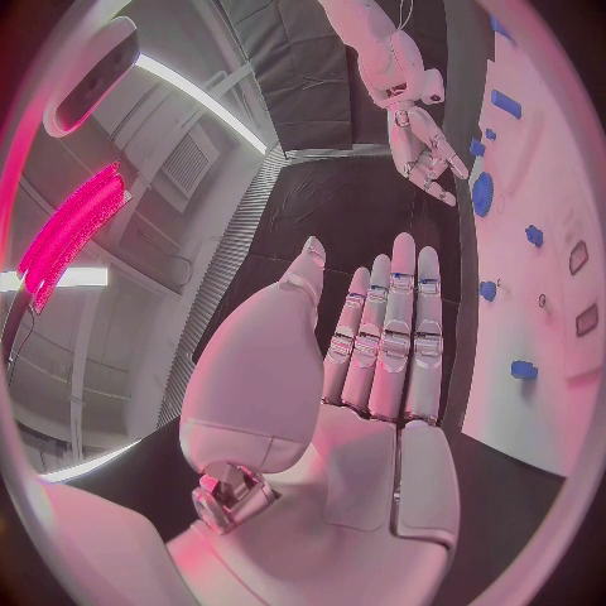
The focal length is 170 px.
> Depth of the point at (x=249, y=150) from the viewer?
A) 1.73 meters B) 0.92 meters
A) 1.73 meters
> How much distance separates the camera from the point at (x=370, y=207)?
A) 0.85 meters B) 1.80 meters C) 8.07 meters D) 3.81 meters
A) 0.85 meters
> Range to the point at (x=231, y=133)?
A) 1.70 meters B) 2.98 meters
A) 1.70 meters
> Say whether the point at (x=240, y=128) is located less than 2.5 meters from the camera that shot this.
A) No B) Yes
B) Yes
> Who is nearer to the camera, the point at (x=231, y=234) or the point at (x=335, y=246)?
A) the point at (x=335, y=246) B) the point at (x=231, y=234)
A) the point at (x=335, y=246)
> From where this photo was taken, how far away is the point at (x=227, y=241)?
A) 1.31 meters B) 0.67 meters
A) 1.31 meters
